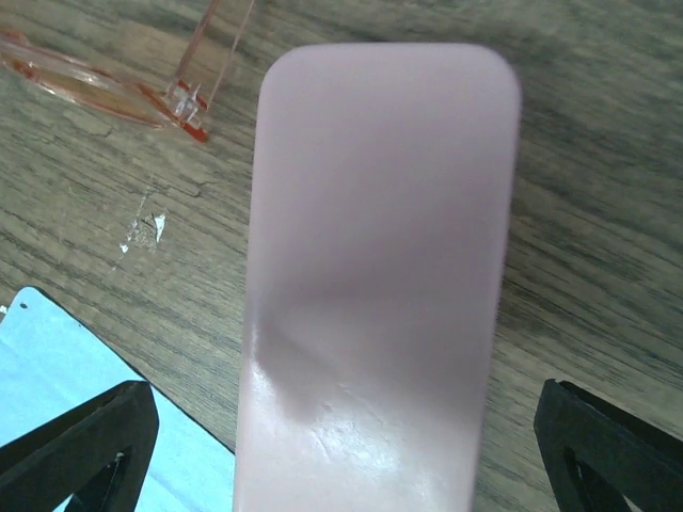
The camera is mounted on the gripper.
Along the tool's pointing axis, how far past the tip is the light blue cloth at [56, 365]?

6.3 cm more.

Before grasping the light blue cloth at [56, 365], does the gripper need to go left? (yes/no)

Yes

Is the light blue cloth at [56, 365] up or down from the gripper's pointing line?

You'd move down.

